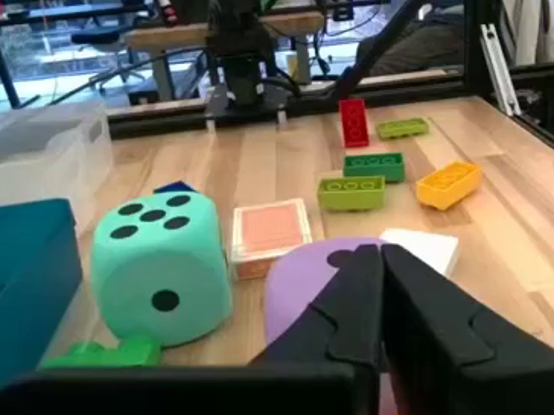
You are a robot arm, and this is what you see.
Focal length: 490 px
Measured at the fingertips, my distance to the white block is 27.2 centimetres.
